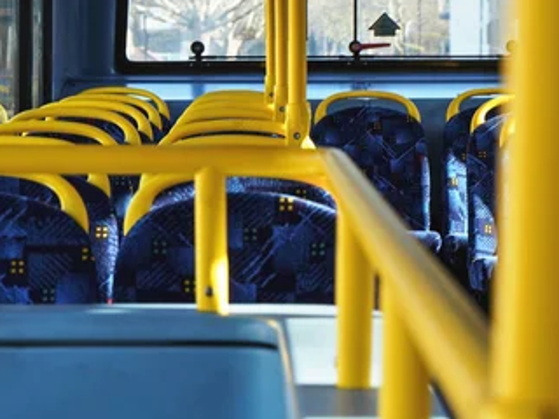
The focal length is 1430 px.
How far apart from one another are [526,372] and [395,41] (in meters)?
8.14

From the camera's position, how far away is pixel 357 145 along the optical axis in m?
6.14

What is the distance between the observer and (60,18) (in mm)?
7985

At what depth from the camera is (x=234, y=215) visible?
263cm

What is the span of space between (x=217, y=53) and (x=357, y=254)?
276 inches

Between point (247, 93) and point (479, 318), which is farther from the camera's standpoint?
point (247, 93)

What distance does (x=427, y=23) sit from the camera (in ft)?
28.3

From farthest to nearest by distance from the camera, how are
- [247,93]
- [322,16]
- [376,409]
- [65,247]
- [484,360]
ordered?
1. [322,16]
2. [247,93]
3. [65,247]
4. [376,409]
5. [484,360]

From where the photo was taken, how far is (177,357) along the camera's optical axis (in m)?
1.91

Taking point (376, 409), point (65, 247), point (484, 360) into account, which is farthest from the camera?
point (65, 247)

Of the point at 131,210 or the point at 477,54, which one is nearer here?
the point at 131,210

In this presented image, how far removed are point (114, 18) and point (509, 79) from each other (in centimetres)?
814

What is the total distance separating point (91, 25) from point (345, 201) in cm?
728

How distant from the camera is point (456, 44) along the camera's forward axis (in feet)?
28.3

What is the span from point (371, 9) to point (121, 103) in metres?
2.83

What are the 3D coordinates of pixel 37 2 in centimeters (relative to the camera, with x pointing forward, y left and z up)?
(756, 128, 109)

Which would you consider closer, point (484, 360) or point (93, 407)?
point (484, 360)

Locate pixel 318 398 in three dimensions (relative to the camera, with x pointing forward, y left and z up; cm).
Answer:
(167, -5, -22)

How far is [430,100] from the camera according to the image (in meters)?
8.05

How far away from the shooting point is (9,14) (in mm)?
6888

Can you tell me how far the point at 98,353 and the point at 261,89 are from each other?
21.7ft

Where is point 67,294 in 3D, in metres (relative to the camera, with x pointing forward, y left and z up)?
(2.50, 0.37, -0.15)

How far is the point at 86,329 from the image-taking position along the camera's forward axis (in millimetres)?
1897
